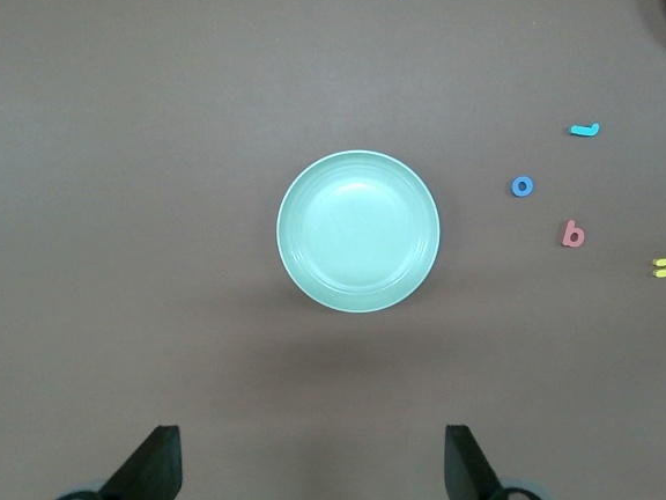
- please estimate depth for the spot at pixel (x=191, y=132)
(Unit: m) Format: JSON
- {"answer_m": 0.559}
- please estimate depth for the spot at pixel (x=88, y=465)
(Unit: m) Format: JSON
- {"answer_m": 0.634}
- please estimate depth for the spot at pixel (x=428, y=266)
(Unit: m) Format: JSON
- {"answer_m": 0.547}
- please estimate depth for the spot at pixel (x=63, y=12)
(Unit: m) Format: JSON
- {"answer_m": 0.544}
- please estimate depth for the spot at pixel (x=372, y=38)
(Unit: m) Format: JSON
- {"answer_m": 0.534}
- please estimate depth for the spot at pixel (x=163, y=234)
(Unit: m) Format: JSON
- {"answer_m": 0.580}
